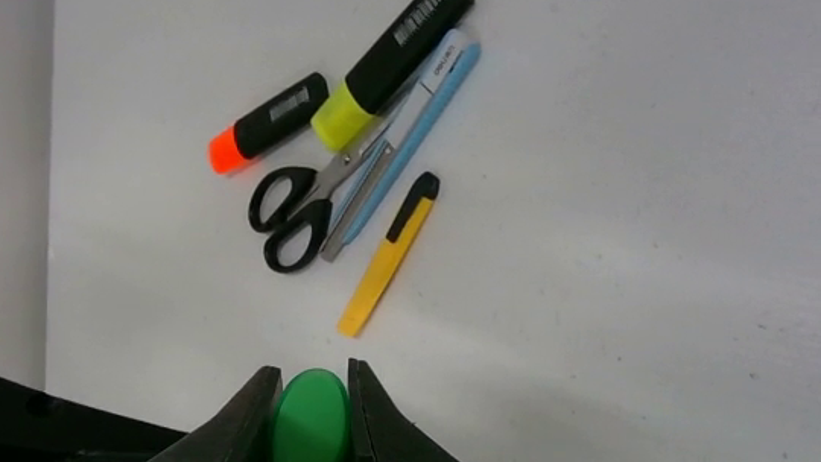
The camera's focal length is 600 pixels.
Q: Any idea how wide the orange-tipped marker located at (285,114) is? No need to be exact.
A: 26 mm.
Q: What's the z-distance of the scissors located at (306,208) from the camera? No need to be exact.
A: 354 mm.
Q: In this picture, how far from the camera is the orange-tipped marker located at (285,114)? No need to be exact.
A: 351 mm.
